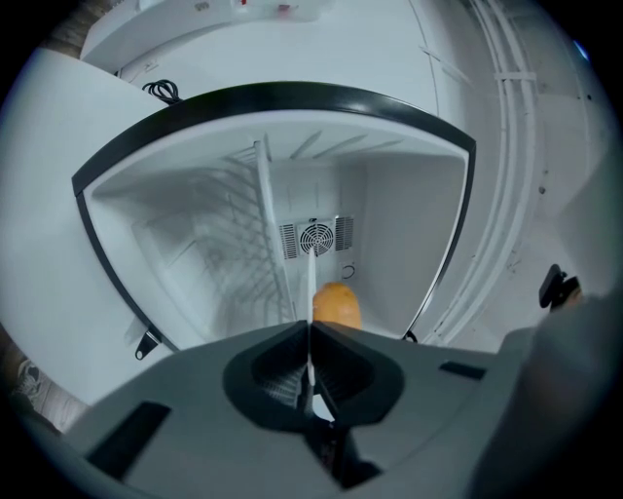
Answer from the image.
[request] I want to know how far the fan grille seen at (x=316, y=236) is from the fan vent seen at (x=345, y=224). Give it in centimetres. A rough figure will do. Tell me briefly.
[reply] Just about 7 centimetres.
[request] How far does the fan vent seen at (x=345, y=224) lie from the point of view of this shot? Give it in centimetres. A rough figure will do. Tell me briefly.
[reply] Around 34 centimetres.
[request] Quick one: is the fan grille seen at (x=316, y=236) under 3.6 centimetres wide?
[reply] Nope
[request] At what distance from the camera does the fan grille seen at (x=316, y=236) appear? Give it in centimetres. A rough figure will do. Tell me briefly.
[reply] Looks like 33 centimetres.
